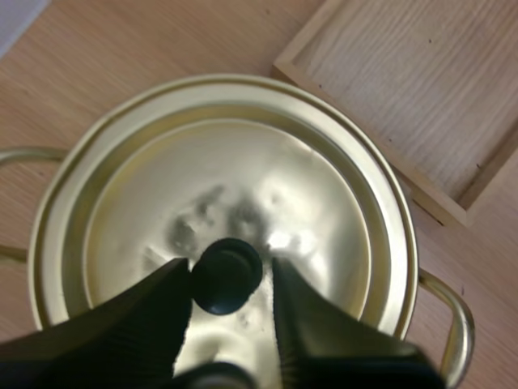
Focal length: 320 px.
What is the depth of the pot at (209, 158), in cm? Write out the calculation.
True size ≈ 16.8 cm
Opposite edges: (33, 231), (413, 231)
Size in pixels = 413 - 33 = 380 px
Distance = focal length · true size / size in pixels = 320 · 16.8 / 380 = 14.1 cm
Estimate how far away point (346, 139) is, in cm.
14.2
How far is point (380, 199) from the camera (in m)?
0.14
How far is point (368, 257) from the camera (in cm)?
14.7
